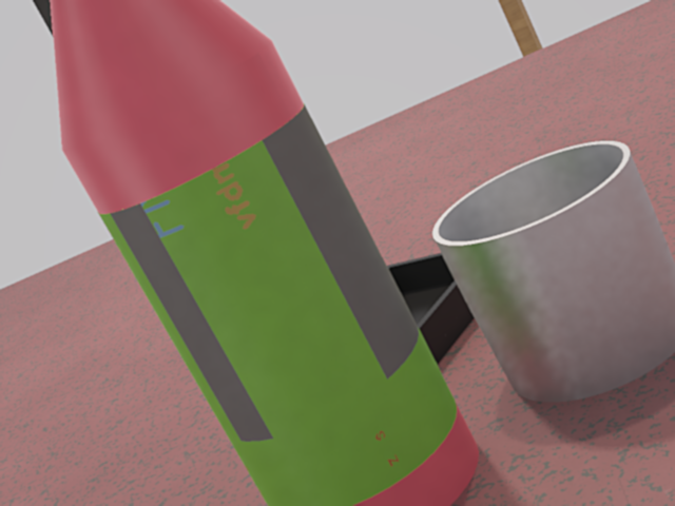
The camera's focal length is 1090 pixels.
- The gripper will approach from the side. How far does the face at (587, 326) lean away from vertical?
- Around 2°
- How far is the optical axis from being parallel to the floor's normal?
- Around 75°
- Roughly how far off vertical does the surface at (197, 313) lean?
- Around 0°
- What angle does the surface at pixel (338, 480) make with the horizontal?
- Around 90°
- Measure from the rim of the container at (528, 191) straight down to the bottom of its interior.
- Around 4.7 centimetres
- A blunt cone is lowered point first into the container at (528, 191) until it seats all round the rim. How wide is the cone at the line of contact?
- Around 5.8 centimetres
